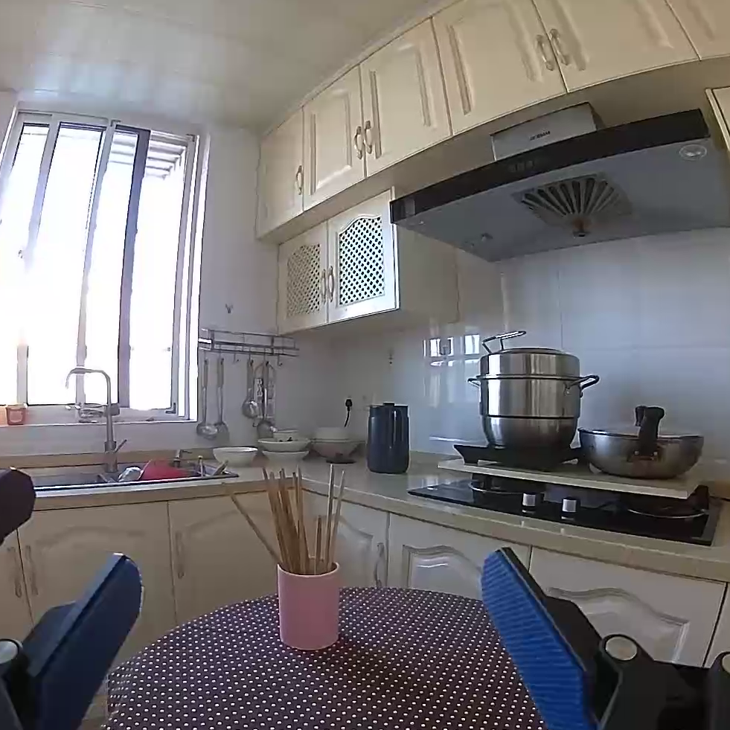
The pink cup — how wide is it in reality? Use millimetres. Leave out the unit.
77
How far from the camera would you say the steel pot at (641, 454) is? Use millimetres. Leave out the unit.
727
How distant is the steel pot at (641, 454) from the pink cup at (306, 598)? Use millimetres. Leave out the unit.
696
